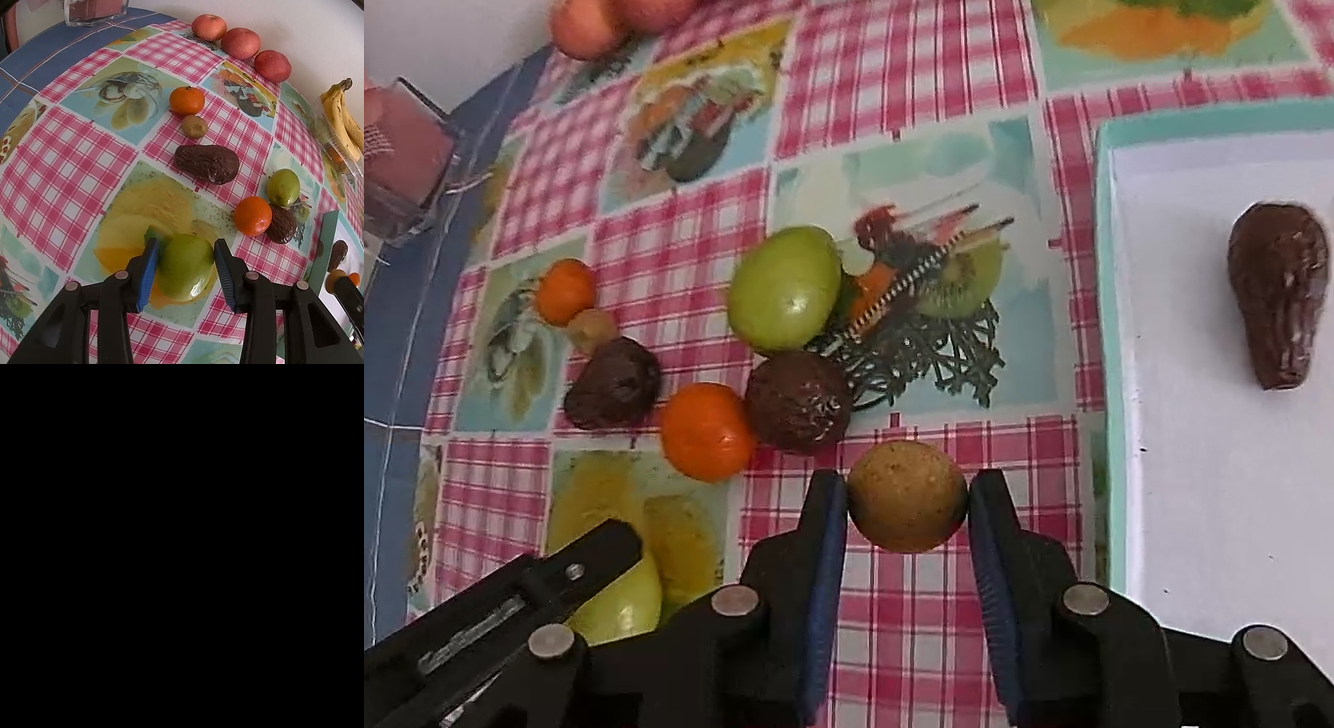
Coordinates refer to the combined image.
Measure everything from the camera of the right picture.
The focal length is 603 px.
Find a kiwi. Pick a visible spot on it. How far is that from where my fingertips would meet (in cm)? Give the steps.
Where the fingertips would meet: pixel (905, 499), depth ≈ 12.9 cm
Kiwi: pixel (905, 493), depth ≈ 11.6 cm
Forward = object depth − fingertip depth = 11.6 − 12.9 = -1.3 cm
Right of the fingertips ≈ 0.0 cm
Down from the fingertips ≈ -0.5 cm
Distance = √(forward² + right² + down²) = √((-1.3)² + 0.0² + (-0.5)²) = 1.4 cm
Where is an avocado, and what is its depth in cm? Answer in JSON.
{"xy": [1279, 291], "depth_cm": 14.6}
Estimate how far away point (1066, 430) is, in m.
0.183
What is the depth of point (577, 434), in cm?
25.9
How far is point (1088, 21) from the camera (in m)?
0.232
